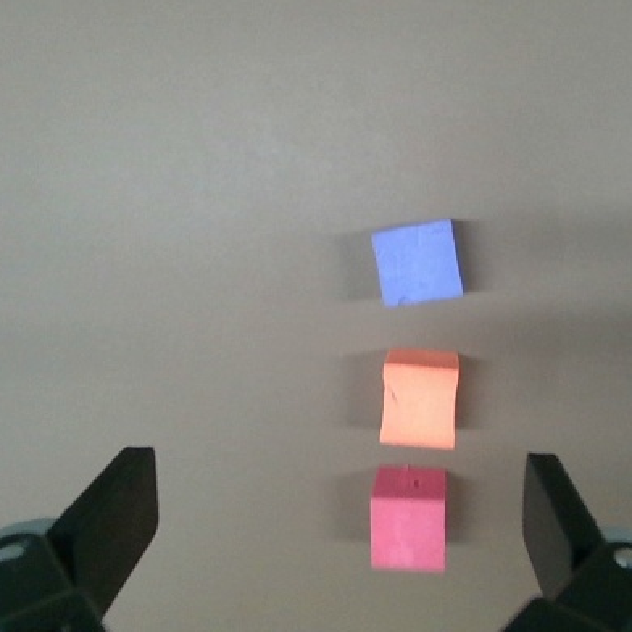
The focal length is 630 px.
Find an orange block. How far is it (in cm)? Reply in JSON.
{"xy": [419, 378], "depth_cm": 49.0}
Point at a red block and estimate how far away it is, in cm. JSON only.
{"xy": [410, 495], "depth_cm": 50.5}
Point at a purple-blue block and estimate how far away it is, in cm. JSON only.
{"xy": [416, 257], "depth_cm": 47.7}
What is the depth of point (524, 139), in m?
0.518
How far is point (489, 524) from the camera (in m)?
0.550
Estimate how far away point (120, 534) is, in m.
0.129
